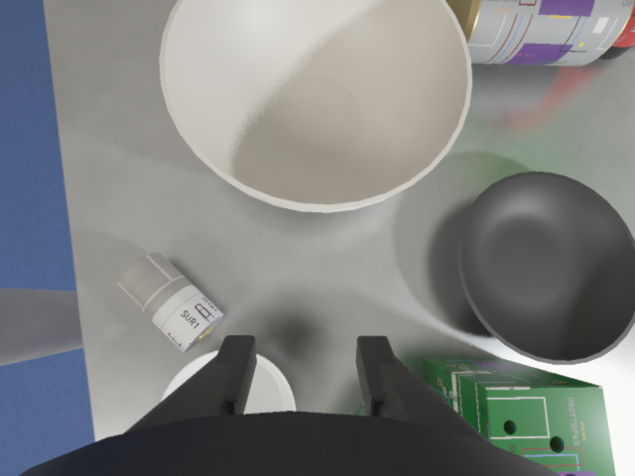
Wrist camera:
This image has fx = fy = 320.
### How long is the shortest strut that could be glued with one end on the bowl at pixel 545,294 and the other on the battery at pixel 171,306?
Around 162 millimetres

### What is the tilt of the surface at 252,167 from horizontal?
Around 44°

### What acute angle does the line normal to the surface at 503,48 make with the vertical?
Around 83°

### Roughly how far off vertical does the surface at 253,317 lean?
Around 90°

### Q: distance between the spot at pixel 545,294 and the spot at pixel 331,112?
Around 218 millimetres

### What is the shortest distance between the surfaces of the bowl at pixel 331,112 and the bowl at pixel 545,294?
Around 49 millimetres

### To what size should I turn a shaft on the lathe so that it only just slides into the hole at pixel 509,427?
Around 6 millimetres

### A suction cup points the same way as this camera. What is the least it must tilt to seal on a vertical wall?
Around 78°

